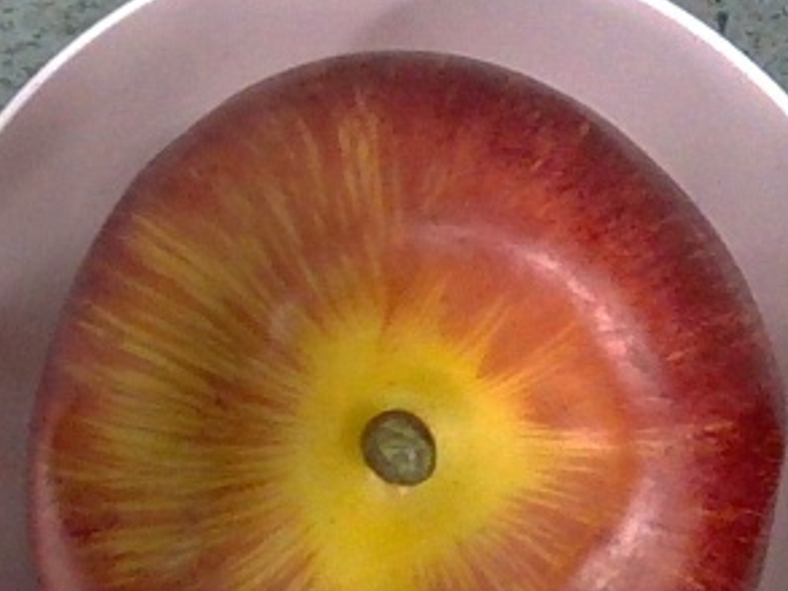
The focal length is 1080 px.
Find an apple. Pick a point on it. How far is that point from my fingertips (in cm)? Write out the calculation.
Where the fingertips would meet: at (392, 412), depth: about 10.2 cm
Apple: at (407, 444), depth: about 9.1 cm
Ahead = object depth - fingertip depth = 9.1 - 10.2 = -1.1 cm
Right of the fingertips: about 0.0 cm
Down from the fingertips: about 0.1 cm
Straight-line distance = sqrt(ahead^2 + right^2 + down^2) = sqrt((-1.1)^2 + 0.0^2 + 0.1^2) = 1.1 cm
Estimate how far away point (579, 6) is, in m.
0.131
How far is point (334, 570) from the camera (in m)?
0.090
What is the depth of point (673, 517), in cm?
9.1
